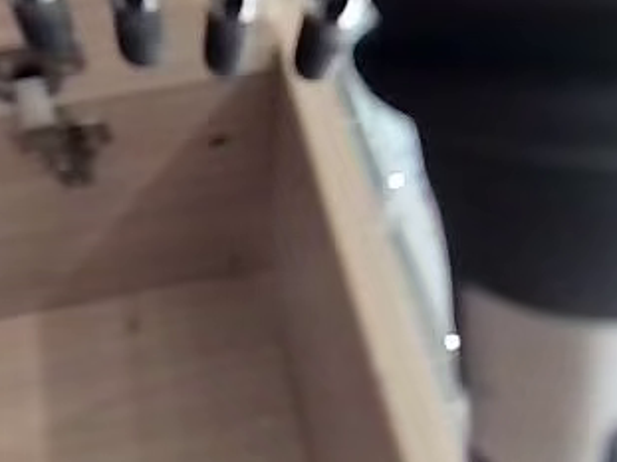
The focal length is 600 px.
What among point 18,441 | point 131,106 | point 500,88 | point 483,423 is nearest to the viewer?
point 500,88

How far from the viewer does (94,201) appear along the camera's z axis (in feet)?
1.082

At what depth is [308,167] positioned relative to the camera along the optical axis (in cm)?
23.5

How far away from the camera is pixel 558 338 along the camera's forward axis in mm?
79

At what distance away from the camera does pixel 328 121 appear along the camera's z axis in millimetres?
232

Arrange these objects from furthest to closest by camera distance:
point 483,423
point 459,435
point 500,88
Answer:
1. point 459,435
2. point 483,423
3. point 500,88

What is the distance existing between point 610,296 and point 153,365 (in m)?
0.501

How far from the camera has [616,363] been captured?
8.0 cm

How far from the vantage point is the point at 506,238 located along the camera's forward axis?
70mm

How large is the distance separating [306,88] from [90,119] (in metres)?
0.097

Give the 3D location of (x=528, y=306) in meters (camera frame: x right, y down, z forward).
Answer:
(0.026, 0.009, 0.077)

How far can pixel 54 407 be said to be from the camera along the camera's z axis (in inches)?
20.29

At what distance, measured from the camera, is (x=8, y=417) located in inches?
20.03

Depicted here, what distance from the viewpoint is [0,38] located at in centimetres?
19.5

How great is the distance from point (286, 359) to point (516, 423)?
432 mm

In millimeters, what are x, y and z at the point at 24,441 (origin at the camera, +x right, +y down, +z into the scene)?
(-247, 182, 506)

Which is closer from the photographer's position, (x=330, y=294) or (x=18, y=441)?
(x=330, y=294)

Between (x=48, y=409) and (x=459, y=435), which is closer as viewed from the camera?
(x=459, y=435)

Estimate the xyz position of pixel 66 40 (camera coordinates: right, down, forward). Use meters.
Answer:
(-0.055, -0.044, 0.128)

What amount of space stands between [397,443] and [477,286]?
134 millimetres

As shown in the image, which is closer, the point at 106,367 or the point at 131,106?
the point at 131,106

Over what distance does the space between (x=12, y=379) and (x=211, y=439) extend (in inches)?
7.22
